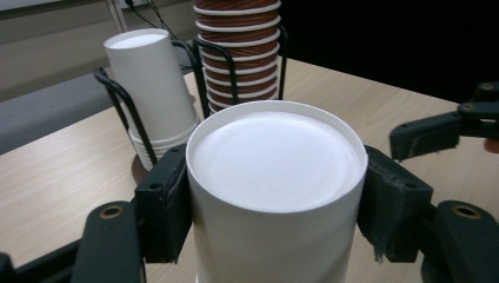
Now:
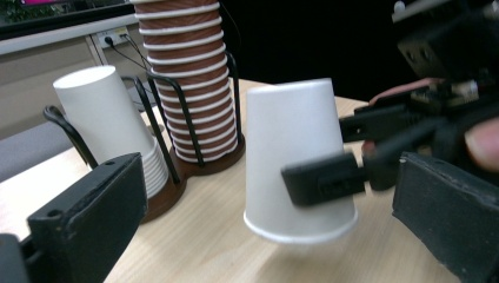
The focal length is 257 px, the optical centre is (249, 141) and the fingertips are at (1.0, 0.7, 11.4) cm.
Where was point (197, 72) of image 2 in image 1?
[249, 43]
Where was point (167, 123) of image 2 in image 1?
[207, 94]
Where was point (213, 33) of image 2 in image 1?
[271, 2]
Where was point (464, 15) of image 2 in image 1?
out of view
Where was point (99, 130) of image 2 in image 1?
[149, 96]
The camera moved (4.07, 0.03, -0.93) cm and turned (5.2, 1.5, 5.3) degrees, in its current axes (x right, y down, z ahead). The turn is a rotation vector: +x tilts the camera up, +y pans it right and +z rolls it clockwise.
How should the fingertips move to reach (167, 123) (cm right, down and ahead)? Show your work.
Same point in image 1: (207, 94)
Lens distortion: small
Corrected for the turn = (207, 94) rotated by (-5.2, -1.5, -5.3) degrees = (198, 122)
Disparity in x = 198 - 167 = 31 px
Pixels from centre = 198 - 249 = -51 px
Depth = (focal length * move right - pixels from centre * move ahead) / disparity = (257 * 4.07 - (-51) * (-0.93)) / 31 = (1045.99 - 47.43) / 31 = 998.56 / 31 = 32.2 cm
Right of the camera ≈ -10.4 cm
Down from the camera ≈ -2.4 cm
From the fingertips = (right, down, depth) - fingertips = (-10.4, -2.4, 32.2) - (1.0, 0.7, 11.4) = (-11.4, -3.1, 20.8) cm
Between the fingers? no
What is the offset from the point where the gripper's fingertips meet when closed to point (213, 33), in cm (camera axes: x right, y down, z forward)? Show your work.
Same point in image 1: (271, 2)
Lens distortion: small
Corrected for the turn = (271, 2) rotated by (-5.2, -1.5, -5.3) degrees = (252, 30)
Disparity in x = 252 - 213 = 39 px
Pixels from centre = 252 - 249 = 3 px
Depth = (focal length * move right - pixels from centre * move ahead) / disparity = (257 * 4.07 - 3 * (-0.93)) / 39 = (1045.99 - (-2.79)) / 39 = 1048.78 / 39 = 26.9 cm
Right of the camera = (x - centre x) * depth / focal length = (213 - 249) * 26.9 / 257 = -3.8 cm
Down from the camera = (y - centre y) * depth / focal length = (33 - 141) * 26.9 / 257 = -11.3 cm
From the fingertips = (right, down, depth) - fingertips = (-3.8, -11.3, 26.9) - (1.0, 0.7, 11.4) = (-4.8, -12.0, 15.5) cm
Between the fingers? no
